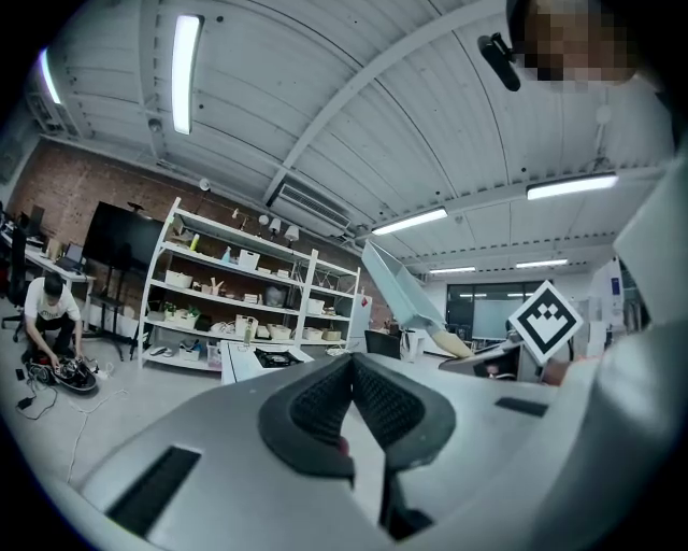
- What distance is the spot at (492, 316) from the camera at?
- ~4.047 metres
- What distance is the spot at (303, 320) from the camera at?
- ~2.278 metres
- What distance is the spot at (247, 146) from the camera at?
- ~1.571 metres
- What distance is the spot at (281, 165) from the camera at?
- ~1.679 metres
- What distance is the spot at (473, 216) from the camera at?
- ~2.192 metres
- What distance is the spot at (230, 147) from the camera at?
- ~1.590 metres
